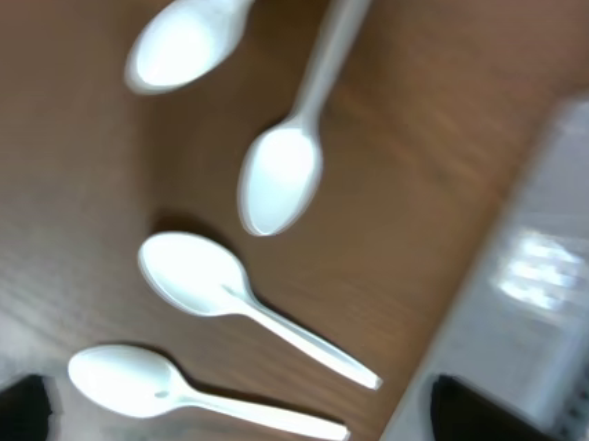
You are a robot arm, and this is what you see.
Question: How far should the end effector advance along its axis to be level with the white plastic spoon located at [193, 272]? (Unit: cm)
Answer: roughly 13.4 cm

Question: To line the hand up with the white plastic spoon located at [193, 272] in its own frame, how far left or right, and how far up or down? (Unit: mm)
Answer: left: 21 mm, down: 47 mm

